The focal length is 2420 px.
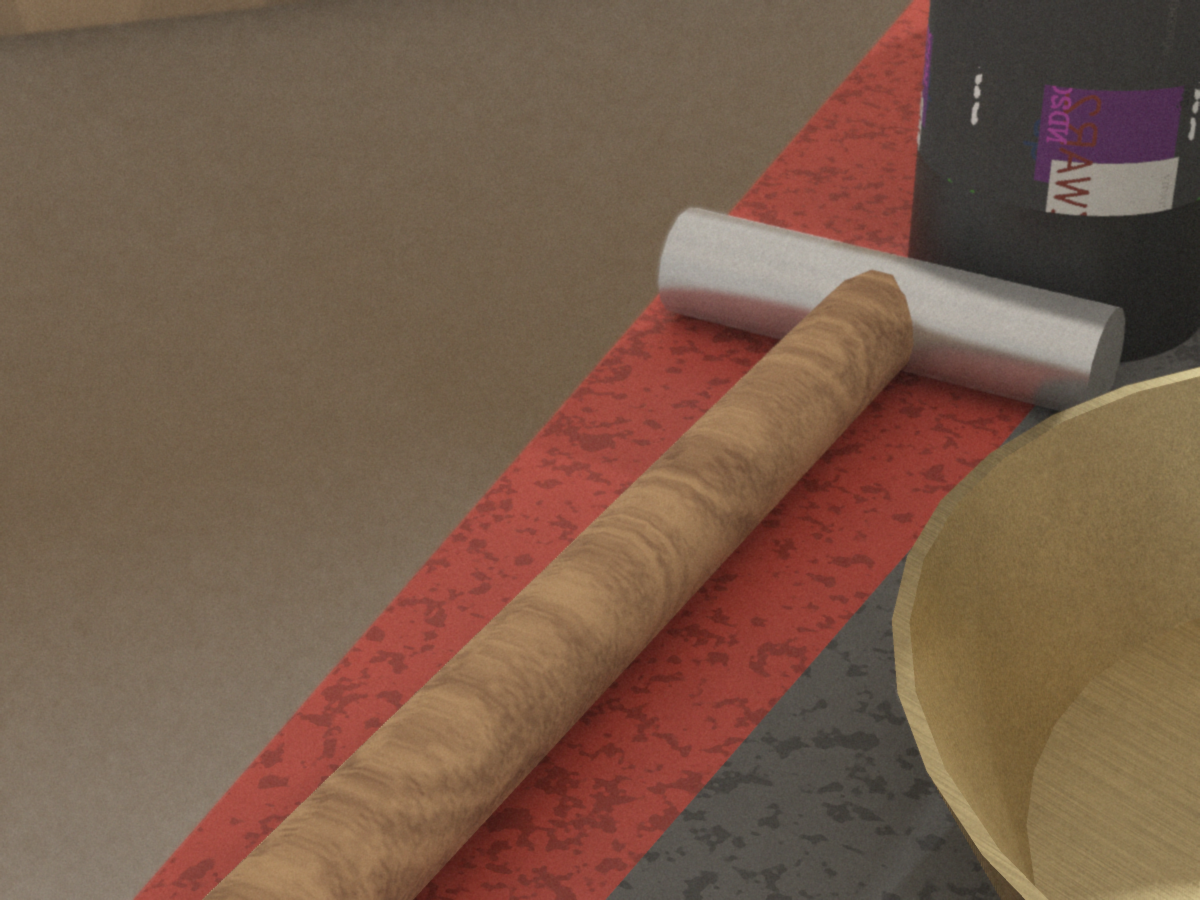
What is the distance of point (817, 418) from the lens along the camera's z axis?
20.72 inches

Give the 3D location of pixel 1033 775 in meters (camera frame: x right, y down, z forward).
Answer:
(0.079, 0.060, 0.443)

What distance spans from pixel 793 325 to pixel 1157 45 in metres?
0.107

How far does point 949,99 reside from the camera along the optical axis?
57.7 centimetres

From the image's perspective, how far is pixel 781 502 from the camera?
53.3 cm

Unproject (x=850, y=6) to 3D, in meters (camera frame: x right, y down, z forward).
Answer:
(0.368, -0.652, 3.558)

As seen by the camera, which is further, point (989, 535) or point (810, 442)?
point (810, 442)

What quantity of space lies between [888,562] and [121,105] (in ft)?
9.196

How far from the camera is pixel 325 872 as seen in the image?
386 mm

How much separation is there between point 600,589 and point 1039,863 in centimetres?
9.6

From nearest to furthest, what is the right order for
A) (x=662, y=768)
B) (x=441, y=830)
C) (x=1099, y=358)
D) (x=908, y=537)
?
(x=441, y=830) < (x=662, y=768) < (x=908, y=537) < (x=1099, y=358)

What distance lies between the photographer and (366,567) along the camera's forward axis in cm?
223.7

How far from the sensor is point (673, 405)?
570 millimetres

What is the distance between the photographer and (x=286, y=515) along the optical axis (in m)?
2.314

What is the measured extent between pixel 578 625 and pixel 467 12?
10.301 ft

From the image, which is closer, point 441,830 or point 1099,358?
point 441,830

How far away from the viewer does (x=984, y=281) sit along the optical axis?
1.866ft
